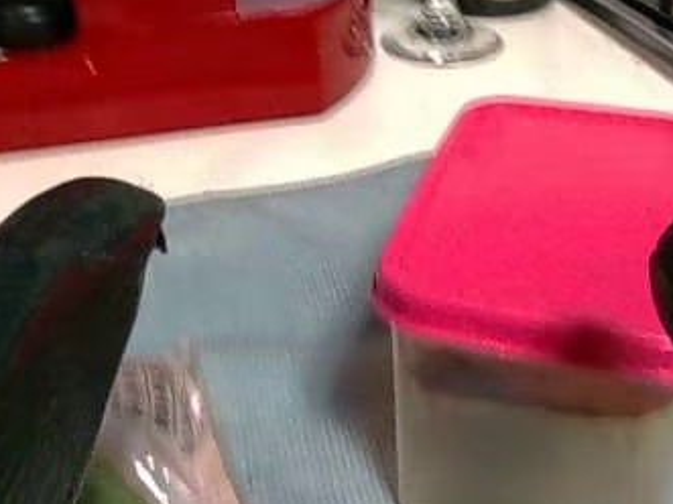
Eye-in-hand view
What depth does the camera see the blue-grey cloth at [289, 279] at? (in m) 0.262 metres
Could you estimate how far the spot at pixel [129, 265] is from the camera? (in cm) 9.1 centimetres
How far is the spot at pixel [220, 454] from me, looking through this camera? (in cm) 19.2 centimetres
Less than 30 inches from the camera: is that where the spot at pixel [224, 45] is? yep
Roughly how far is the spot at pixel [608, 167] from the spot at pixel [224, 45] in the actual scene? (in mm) 213 millimetres
